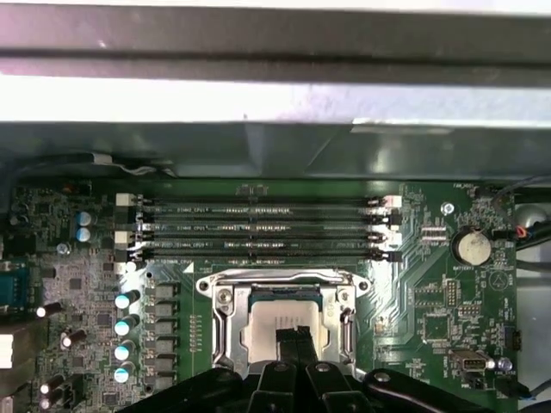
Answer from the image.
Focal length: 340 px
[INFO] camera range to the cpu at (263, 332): 19.3 centimetres
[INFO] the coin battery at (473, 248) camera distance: 20.1 centimetres
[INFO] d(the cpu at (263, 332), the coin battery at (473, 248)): 13.3 centimetres
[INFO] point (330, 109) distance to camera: 5.5 centimetres
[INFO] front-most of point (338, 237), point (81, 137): Point (81, 137)
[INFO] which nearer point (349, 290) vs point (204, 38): Point (204, 38)
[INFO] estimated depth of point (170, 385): 19.1 centimetres
